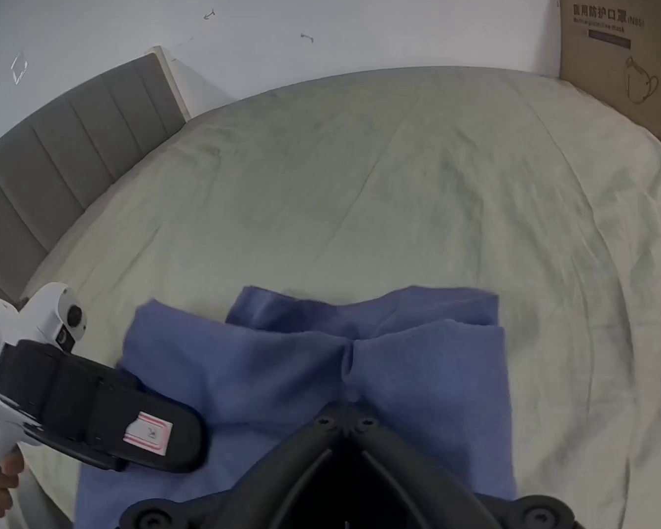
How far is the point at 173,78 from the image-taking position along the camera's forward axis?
906 millimetres

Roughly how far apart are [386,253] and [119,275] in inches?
11.57

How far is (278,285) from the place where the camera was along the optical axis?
195 millimetres

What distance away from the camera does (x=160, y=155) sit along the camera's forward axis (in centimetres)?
64.5

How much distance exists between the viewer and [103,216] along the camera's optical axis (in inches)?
17.76

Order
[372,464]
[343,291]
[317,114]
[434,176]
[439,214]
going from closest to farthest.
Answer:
[372,464], [343,291], [439,214], [434,176], [317,114]

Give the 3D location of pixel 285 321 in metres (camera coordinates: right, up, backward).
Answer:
(-0.025, -0.031, -0.153)

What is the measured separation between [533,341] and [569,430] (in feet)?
0.175

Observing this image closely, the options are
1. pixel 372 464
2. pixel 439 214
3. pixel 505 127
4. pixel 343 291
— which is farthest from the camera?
pixel 505 127

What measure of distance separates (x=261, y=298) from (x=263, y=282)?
44mm

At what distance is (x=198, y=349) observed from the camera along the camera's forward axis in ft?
0.442

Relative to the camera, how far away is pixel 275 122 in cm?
50.6

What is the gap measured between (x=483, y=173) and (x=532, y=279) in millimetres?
133

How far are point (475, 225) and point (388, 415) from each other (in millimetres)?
154

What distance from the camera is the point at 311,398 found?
0.390 ft

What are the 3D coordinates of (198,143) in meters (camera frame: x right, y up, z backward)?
(-0.306, 0.282, -0.571)

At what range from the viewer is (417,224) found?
0.204 meters

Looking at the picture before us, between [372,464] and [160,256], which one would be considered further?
[160,256]

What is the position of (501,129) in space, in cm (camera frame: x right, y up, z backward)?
(22.7, 18.8, -30.7)

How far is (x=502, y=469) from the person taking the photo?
76 mm

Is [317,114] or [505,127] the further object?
[317,114]

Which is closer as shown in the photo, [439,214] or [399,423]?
[399,423]

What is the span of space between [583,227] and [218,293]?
297mm
